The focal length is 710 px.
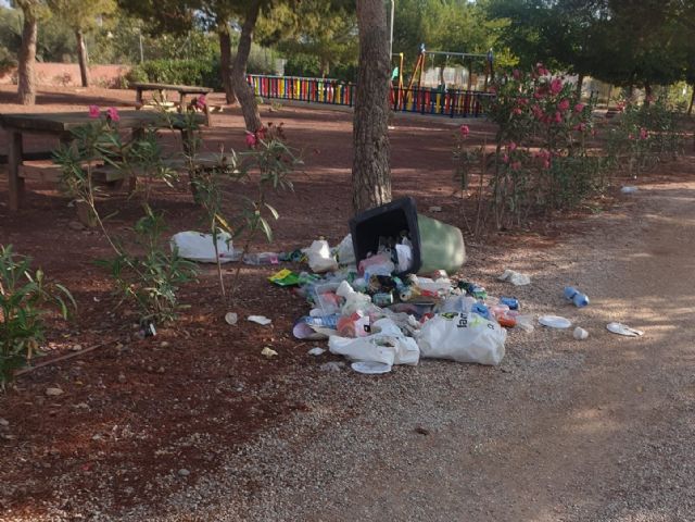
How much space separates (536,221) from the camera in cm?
787

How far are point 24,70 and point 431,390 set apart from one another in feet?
58.8

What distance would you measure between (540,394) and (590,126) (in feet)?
17.3

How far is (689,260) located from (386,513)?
5148 mm

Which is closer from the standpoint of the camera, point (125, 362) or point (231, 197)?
point (125, 362)

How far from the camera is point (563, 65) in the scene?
80.8 ft

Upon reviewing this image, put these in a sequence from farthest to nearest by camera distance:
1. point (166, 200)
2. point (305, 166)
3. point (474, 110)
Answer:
point (474, 110) → point (305, 166) → point (166, 200)

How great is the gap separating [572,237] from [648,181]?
214 inches

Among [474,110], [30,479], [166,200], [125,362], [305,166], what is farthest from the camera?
[474,110]

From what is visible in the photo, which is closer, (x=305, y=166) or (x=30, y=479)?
(x=30, y=479)

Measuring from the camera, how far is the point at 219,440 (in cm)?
298

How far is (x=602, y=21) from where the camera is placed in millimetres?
17172

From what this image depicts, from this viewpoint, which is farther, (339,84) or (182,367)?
(339,84)

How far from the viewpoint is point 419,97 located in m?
25.1

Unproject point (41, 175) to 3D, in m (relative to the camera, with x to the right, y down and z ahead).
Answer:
(-2.65, -0.74, 6.14)

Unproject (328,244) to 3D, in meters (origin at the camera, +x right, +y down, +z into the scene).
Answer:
(-0.16, -0.14, 5.92)

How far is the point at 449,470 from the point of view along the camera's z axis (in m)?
2.91

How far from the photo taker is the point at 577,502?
2.74 metres

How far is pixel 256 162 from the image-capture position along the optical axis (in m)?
4.48

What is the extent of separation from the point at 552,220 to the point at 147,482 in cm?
629

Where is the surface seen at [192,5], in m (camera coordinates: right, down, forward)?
(-3.90, -6.42, 17.89)

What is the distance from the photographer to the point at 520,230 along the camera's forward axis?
24.1 feet

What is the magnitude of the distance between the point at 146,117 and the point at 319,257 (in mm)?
2679
